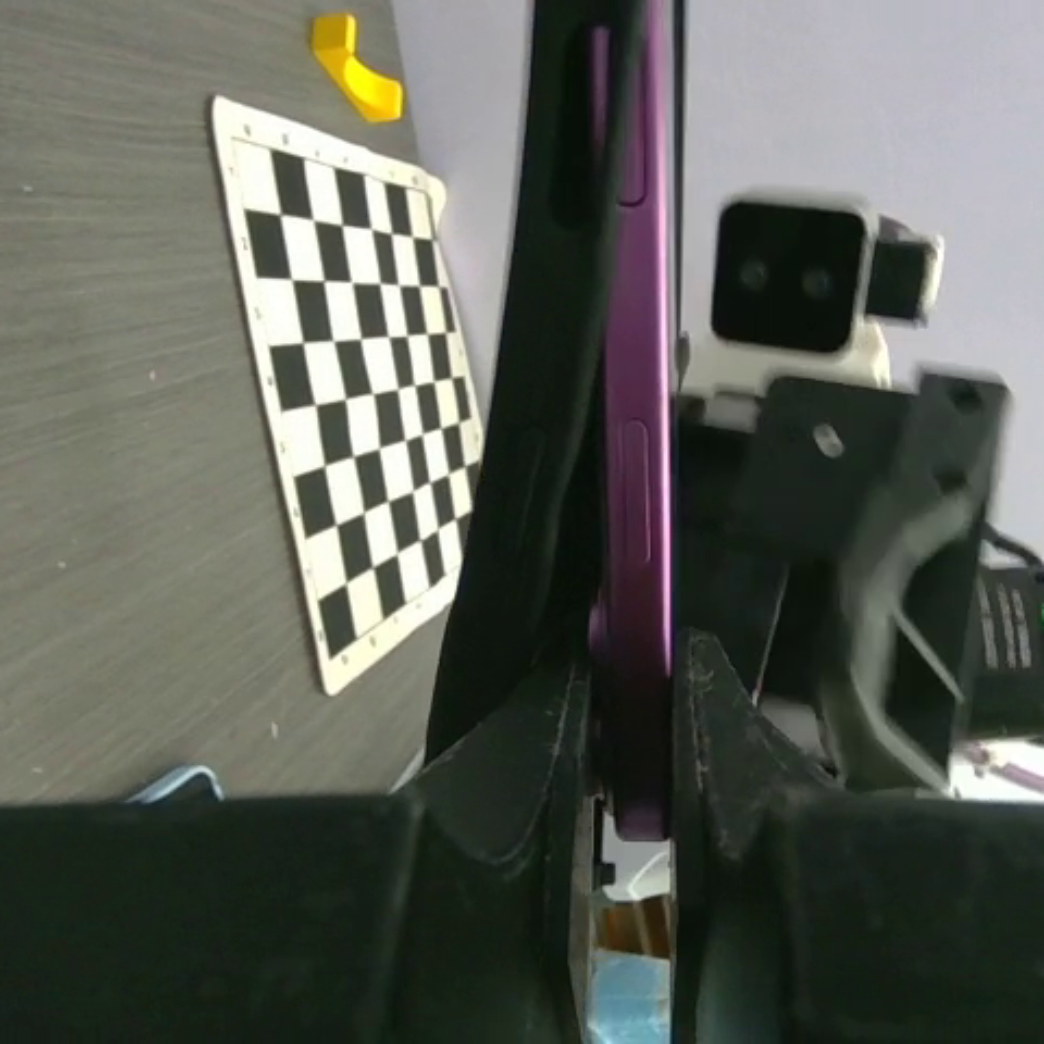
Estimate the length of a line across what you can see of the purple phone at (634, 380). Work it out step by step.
True span ≈ 9.2 cm
Opposite edges: (631, 838), (636, 90)
Apparent span = √((636 - 631)² + (838 - 90)²) = 748 px
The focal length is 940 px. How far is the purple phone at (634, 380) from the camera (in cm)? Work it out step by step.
Distance from the camera = focal length · true span / apparent span = 940 · 9.2 / 748 = 11.6 cm
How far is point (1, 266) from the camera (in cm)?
35.5
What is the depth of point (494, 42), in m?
0.75
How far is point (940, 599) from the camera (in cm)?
21.1
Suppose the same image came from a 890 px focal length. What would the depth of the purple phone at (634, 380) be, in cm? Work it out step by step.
Distance from the camera = focal length · true span / apparent span = 890 · 9.2 / 748 = 10.9 cm
